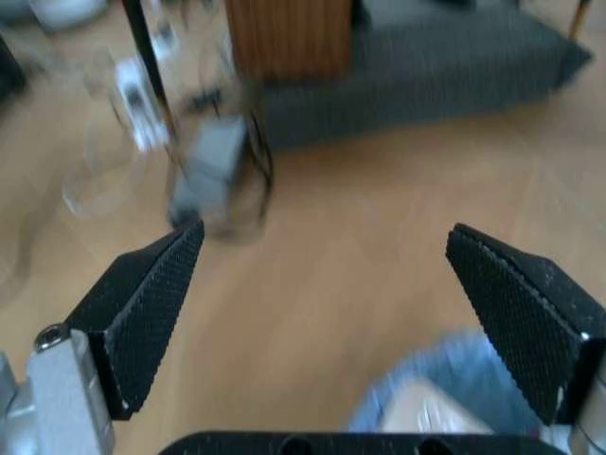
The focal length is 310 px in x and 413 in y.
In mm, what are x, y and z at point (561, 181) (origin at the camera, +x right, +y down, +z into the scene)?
(535, -74, 624)

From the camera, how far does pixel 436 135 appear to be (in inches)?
30.28

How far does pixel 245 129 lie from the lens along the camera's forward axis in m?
0.828

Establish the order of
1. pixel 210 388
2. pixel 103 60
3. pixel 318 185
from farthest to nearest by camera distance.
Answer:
pixel 103 60 → pixel 318 185 → pixel 210 388

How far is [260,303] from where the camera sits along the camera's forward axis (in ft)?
1.839

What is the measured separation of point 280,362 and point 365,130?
0.513 meters

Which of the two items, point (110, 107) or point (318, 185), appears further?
point (110, 107)

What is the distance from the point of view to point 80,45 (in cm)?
165.4

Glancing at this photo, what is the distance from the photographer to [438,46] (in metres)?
0.793

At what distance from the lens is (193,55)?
130.4 cm

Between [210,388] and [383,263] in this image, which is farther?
[383,263]

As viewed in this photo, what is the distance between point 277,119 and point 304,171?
0.401 ft

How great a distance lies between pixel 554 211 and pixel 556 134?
21.5 centimetres

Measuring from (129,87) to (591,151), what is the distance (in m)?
1.129

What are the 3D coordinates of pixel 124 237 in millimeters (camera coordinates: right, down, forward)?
(-408, 13, 712)

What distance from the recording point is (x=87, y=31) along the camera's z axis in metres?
1.805

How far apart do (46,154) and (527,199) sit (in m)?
1.356

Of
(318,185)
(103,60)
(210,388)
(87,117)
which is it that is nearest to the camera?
(210,388)

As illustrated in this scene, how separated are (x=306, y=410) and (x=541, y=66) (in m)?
0.836

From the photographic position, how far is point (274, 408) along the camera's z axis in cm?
45.6

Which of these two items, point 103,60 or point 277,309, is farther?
point 103,60

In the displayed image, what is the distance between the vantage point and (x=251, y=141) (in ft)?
2.763

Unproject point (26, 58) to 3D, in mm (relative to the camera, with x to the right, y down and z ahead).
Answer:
(-1494, -702, 1673)
